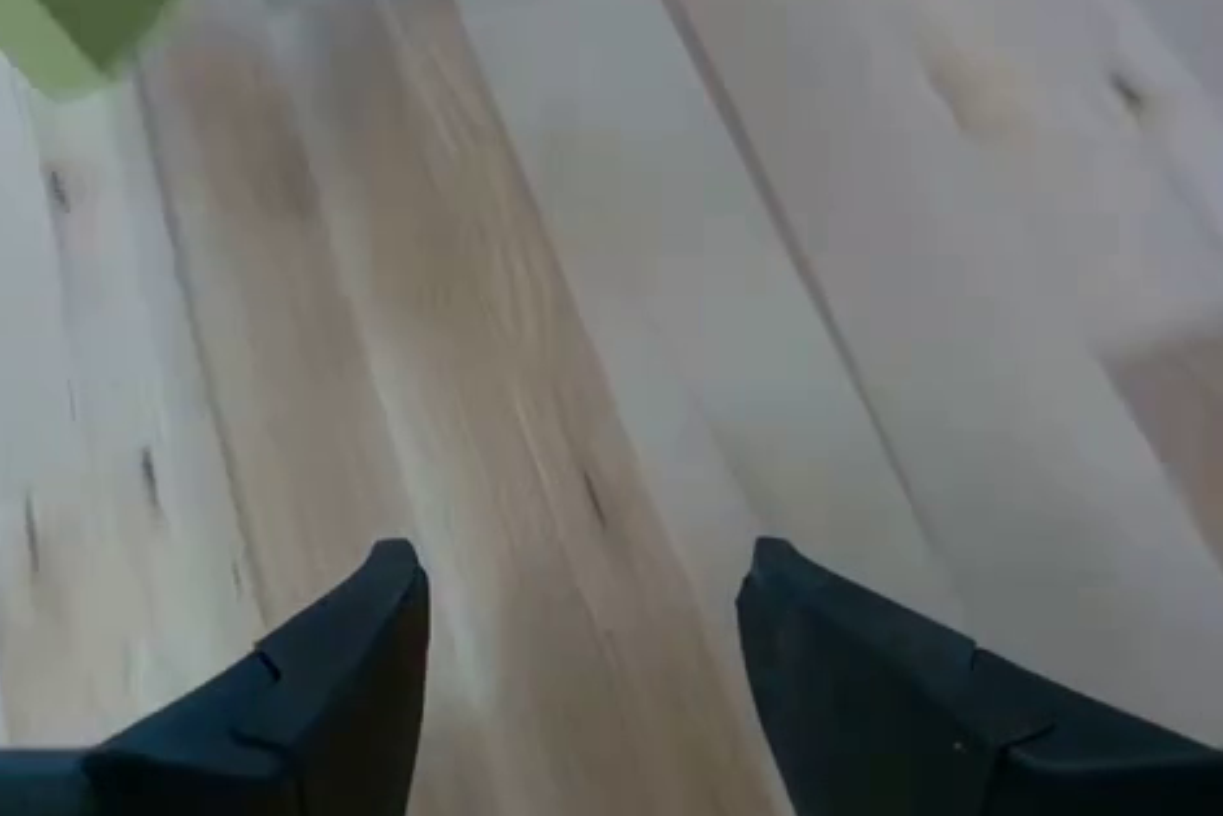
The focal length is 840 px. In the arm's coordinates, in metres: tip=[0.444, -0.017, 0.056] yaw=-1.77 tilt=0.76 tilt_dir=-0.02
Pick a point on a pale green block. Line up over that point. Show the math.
Pale green block: pixel (66, 14)
Spot straight below the gripper: (604, 641)
Offset right in the image ~ -0.074 m
Offset up in the image ~ 0.087 m
Image right, in the arm's axes = (cos(yaw), sin(yaw)) = (cos(-1.77), sin(-1.77)) = (-0.198, -0.980)
Image up, in the arm's axes = (-sin(yaw), cos(yaw)) = (0.980, -0.198)
Move = offset right * image right + offset up * image up = -0.074 * (-0.198, -0.980) + 0.087 * (0.980, -0.198) = (0.100, 0.055) m
Goal = tip + move = (0.444, -0.017) + (0.100, 0.055) = (0.544, 0.038) m
Length of the move = sqrt(0.100**2 + 0.055**2) = 0.114 m
Lined up before the move (within 0.02 m)? 0.114 >= 0.02, so no
